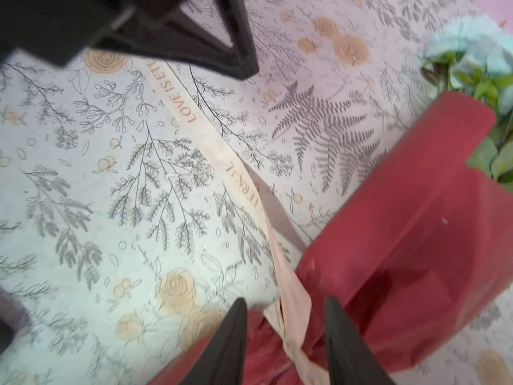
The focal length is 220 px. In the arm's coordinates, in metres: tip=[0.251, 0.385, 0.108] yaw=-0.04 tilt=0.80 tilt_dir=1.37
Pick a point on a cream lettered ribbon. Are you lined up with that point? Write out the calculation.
Cream lettered ribbon: at (290, 322)
Going straight down, the gripper lands at: (265, 287)
Error right in the image ≈ 0.011 m
Error up in the image ≈ -0.014 m
Image right, in the arm's axes = (cos(yaw), sin(yaw)) = (cos(-0.04), sin(-0.04)) = (0.999, -0.040)
Image up, in the arm's axes = (-sin(yaw), cos(yaw)) = (0.040, 0.999)
Move = error right * image right + error up * image up = 0.011 * (0.999, -0.040) + (-0.014) * (0.040, 0.999) = (0.010, -0.014) m
Target = tip + move = (0.251, 0.385) + (0.010, -0.014) = (0.261, 0.371) m
Length of the move = sqrt(0.010^2 + (-0.014)^2) = 0.017 m
Lined up (within 0.02 m)? 0.017 < 0.02, so yes
